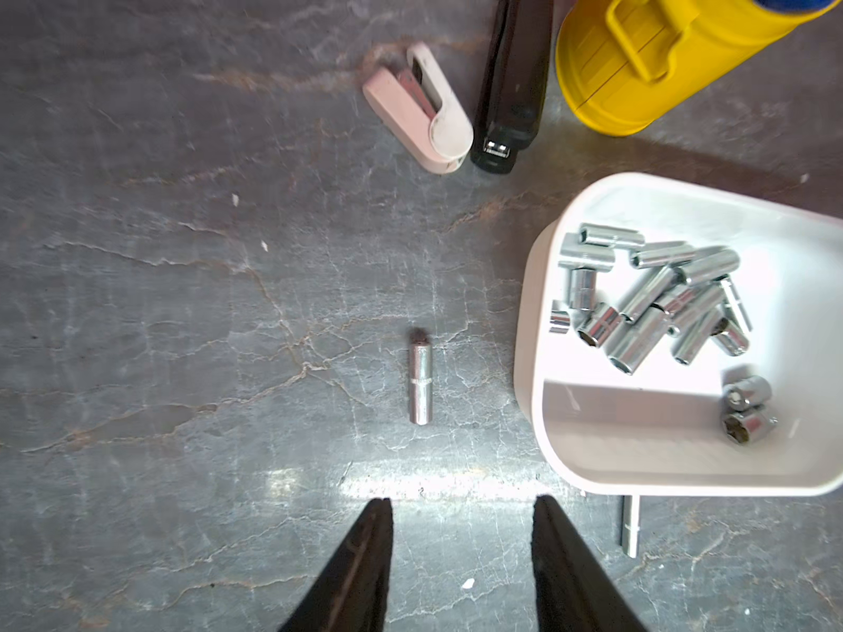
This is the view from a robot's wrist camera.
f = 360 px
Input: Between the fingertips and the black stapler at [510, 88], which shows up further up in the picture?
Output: In the picture, the black stapler at [510, 88] appears further up.
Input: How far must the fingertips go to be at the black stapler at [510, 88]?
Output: 7.8 inches, roughly.
